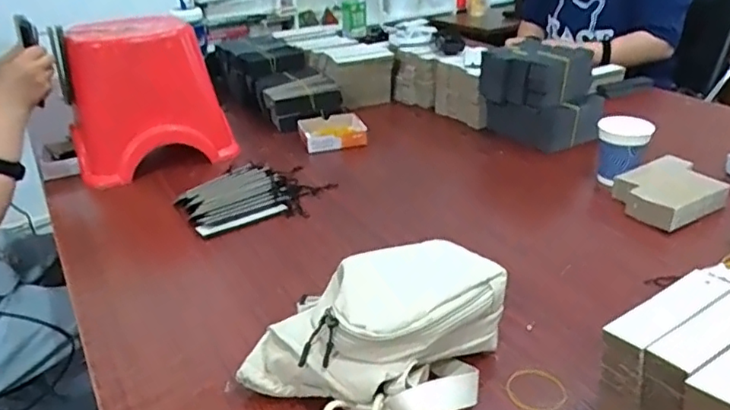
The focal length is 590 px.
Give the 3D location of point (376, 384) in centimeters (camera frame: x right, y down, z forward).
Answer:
(0.9, 14.3, 46.5)

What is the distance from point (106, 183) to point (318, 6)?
1.945 metres

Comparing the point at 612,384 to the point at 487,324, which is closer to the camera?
the point at 612,384

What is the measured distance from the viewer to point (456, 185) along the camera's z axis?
101.5 centimetres

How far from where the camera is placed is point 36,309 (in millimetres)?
986

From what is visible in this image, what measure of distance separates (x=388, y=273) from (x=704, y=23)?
1.660 meters

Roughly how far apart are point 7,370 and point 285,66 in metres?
0.781

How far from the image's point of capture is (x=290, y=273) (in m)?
0.900

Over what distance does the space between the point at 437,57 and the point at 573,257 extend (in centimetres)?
49.7

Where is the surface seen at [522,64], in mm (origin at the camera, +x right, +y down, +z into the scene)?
(253, -226, 945)

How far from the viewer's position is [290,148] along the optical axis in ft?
3.502

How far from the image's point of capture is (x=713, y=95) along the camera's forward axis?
1.773 m

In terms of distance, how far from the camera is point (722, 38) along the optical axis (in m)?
1.739

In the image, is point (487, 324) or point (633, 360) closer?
point (633, 360)

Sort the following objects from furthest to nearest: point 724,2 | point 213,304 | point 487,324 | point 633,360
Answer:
point 724,2, point 213,304, point 487,324, point 633,360

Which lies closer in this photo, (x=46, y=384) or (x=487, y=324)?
(x=487, y=324)

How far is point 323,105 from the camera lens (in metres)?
1.116

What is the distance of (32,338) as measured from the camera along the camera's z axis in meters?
0.945

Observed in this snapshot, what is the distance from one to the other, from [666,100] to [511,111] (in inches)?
18.27

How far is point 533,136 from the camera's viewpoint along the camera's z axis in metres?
1.012

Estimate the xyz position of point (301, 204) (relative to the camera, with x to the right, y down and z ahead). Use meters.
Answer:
(-0.092, -0.001, 0.850)

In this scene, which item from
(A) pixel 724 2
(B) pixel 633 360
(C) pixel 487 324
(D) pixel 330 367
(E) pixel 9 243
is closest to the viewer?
(B) pixel 633 360

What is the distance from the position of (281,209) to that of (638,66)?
1.139 m
